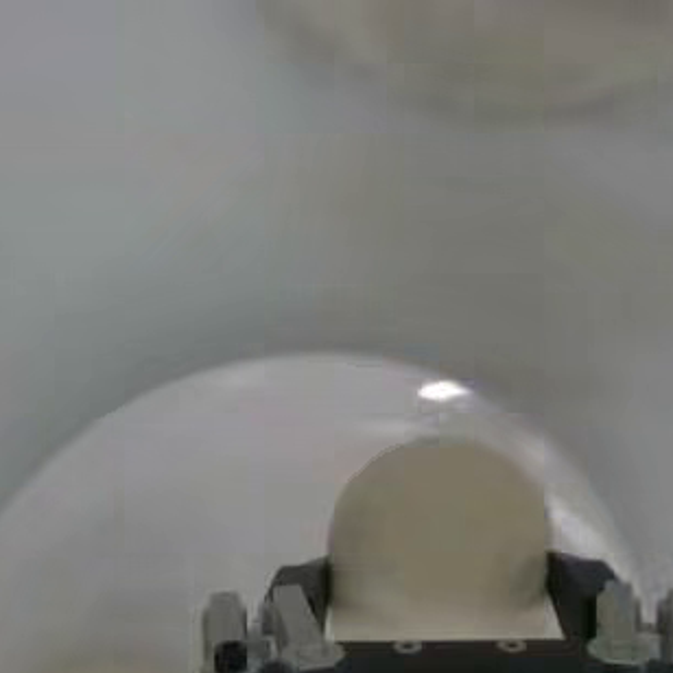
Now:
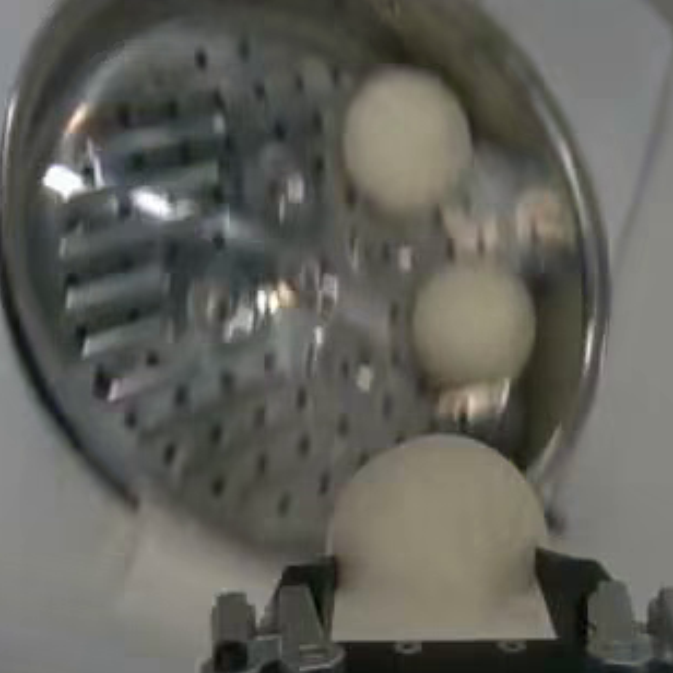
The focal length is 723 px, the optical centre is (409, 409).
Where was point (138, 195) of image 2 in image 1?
out of view
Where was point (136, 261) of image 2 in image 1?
out of view
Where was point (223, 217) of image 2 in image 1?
out of view
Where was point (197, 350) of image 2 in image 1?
out of view
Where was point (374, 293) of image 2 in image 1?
out of view
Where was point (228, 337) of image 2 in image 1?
out of view
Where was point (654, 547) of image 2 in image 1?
out of view
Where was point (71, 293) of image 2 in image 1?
out of view
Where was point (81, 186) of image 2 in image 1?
out of view
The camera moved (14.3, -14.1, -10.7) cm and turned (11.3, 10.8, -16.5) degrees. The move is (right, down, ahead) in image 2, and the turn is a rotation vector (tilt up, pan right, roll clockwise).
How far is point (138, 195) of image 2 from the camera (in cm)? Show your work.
In image 1: out of view, so can't triangulate
Estimated depth ≈ 34.7 cm
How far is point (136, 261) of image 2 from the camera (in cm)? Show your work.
In image 1: out of view, so can't triangulate
Estimated depth ≈ 34.5 cm
